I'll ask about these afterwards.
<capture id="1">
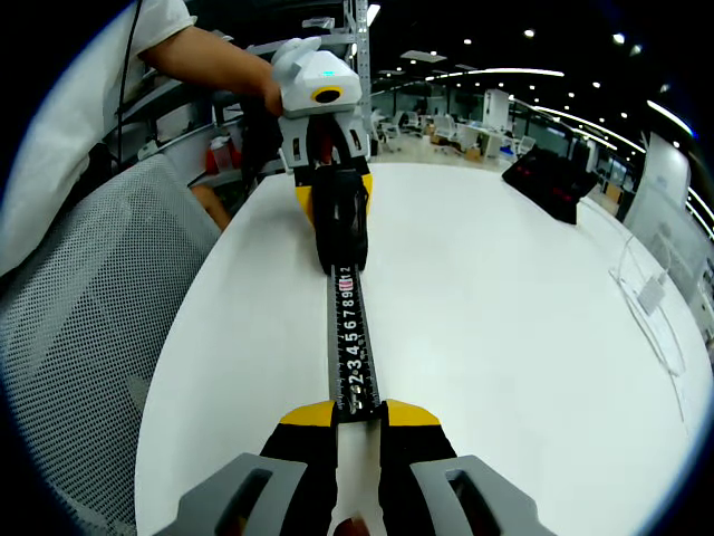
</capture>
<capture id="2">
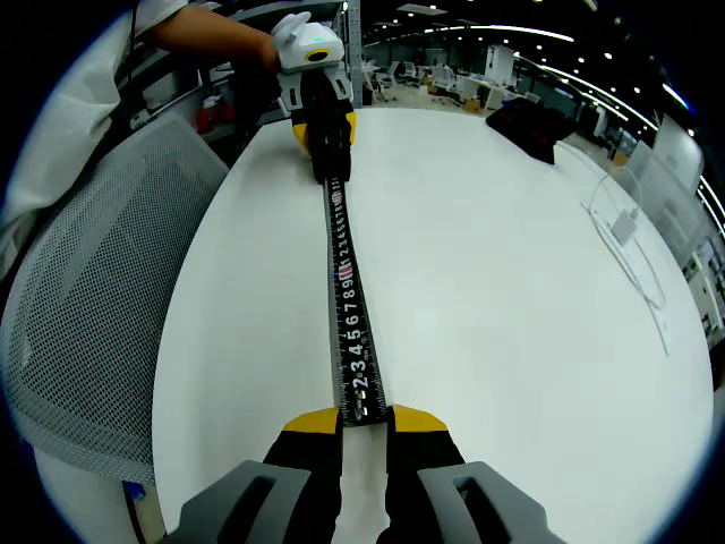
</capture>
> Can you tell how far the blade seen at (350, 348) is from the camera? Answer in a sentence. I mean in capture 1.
The depth is 0.143 meters.
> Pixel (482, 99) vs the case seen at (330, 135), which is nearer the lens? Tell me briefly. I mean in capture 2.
Closer: the case seen at (330, 135)
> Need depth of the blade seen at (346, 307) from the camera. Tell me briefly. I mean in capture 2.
Maybe 0.158 meters.
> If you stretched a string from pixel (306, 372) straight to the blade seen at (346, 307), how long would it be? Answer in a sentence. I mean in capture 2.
The distance is about 0.050 meters.
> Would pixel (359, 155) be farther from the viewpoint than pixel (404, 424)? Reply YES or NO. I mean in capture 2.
YES
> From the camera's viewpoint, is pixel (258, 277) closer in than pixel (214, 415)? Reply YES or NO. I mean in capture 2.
NO
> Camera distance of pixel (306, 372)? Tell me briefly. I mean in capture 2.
Depth: 0.140 meters.
